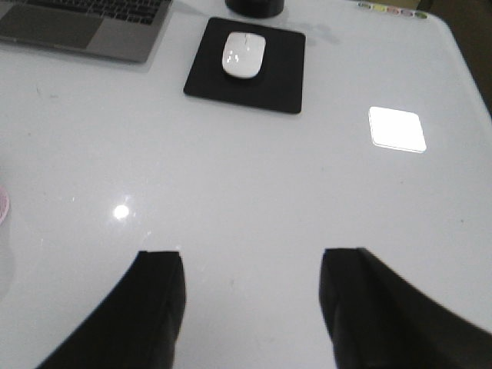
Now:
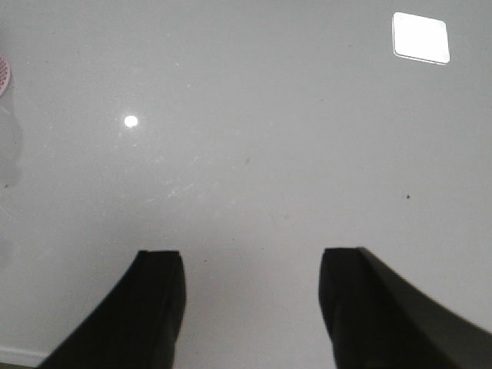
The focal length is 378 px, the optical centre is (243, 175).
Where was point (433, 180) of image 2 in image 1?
hidden
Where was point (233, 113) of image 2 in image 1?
[217, 235]
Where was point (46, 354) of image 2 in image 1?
out of view
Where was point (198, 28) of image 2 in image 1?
[186, 156]
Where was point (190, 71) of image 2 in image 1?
[177, 196]
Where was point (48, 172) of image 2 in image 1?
[37, 304]
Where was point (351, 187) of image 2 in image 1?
hidden
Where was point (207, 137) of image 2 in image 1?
[192, 260]
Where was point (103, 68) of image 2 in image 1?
[97, 196]
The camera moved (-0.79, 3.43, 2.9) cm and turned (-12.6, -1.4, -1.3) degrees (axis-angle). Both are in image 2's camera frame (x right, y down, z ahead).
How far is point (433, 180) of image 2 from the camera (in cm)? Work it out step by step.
Match in image 1: hidden, so can't triangulate
Estimated depth ≈ 35.6 cm
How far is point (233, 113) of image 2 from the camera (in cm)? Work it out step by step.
Match in image 1: (217, 235)
Lens distortion: small
Without the rotation = (217, 235) rotated by (12.6, 1.4, 1.3) degrees = (226, 151)
Disparity in y = 151 - 113 = 38 px
Pixels from centre = 151 - 175 = -24 px
Depth = (focal length * move down - pixels from centre * move ahead) / disparity = (378 * 3.43 - (-24) * 2.9) / 38 = (1296.54 - (-69.6)) / 38 = 1366.14 / 38 = 36.0 cm
